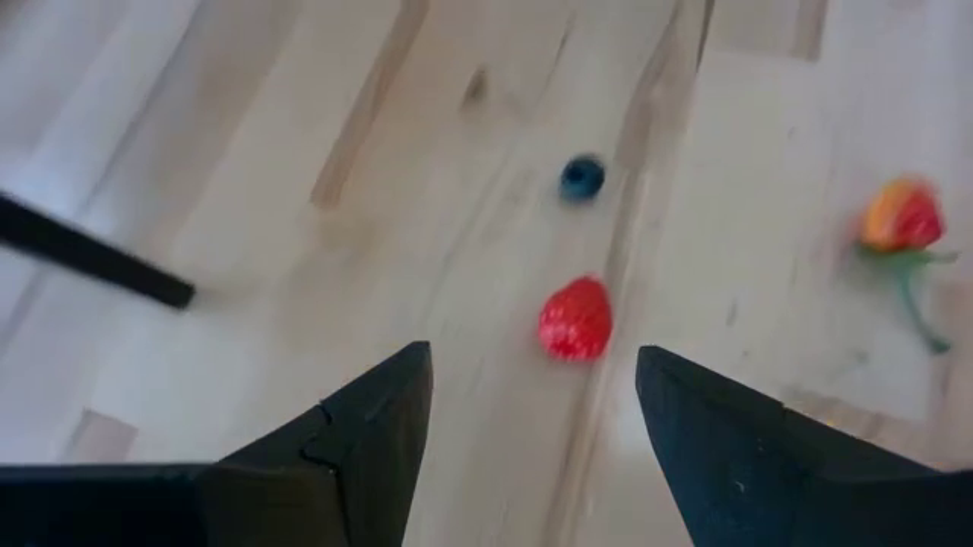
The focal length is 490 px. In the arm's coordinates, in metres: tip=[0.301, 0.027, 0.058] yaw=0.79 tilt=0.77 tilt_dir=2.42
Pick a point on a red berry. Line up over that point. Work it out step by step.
Red berry: at (576, 321)
Where the gripper would land: (533, 404)
Gap right in the picture ≈ 0.014 m
Gap up in the picture ≈ 0.020 m
Picture right, in the arm's axes = (cos(yaw), sin(yaw)) = (cos(0.79), sin(0.79)) = (0.704, 0.710)
Picture up, in the arm's axes = (-sin(yaw), cos(yaw)) = (-0.710, 0.704)
Move = gap right × picture right + gap up × picture up = 0.014 × (0.704, 0.710) + 0.020 × (-0.710, 0.704) = (-0.004, 0.024) m
Target = tip + move = (0.301, 0.027) + (-0.004, 0.024) = (0.297, 0.051) m
Length of the move = √((-0.004)² + 0.024²) = 0.024 m
Lined up before the move (within 0.02 m)? 0.024 ≥ 0.02, so no
